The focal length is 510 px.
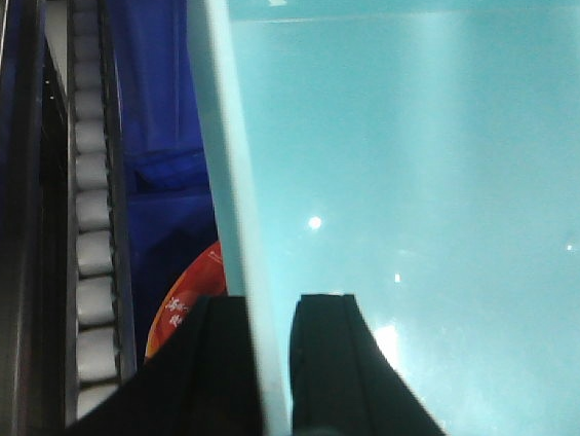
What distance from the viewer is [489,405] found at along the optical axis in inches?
8.33

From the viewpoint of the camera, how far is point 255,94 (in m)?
0.211

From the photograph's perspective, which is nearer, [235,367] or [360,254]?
[235,367]

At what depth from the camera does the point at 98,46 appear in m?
0.461

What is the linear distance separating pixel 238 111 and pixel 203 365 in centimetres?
5.8

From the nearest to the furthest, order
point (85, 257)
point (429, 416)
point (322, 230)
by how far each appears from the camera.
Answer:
point (429, 416) < point (322, 230) < point (85, 257)

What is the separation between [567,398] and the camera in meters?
0.218

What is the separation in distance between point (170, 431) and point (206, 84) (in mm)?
96

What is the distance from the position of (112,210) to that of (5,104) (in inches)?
4.65

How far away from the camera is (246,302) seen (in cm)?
10.1

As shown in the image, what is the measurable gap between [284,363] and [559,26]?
8.96 inches

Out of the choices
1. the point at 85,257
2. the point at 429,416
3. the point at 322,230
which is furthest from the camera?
the point at 85,257

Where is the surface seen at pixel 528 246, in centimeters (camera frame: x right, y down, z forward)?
(10.2, 1.2, 22.5)

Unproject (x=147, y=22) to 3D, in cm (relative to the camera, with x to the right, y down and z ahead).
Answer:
(-9.7, -13.3, 33.6)

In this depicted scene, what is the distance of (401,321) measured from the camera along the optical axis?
20.8 cm

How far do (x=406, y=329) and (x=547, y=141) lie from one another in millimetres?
107

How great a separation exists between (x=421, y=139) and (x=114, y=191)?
0.259m

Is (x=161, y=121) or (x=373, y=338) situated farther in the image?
(x=161, y=121)

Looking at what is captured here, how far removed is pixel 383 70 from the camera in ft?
0.717

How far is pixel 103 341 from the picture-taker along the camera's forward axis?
0.336m

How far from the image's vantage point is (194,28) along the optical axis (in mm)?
153

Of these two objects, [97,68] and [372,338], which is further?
[97,68]

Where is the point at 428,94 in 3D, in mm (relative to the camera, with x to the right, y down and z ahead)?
(60, -54, 222)
